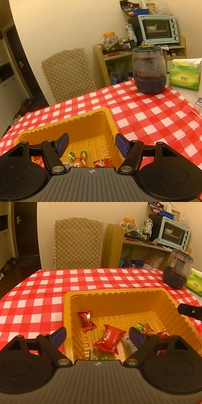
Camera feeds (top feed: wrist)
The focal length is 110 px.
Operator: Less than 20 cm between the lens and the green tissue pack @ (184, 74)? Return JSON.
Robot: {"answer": false}
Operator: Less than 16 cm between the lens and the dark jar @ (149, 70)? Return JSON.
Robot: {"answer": false}
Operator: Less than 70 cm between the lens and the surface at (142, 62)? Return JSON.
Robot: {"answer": true}
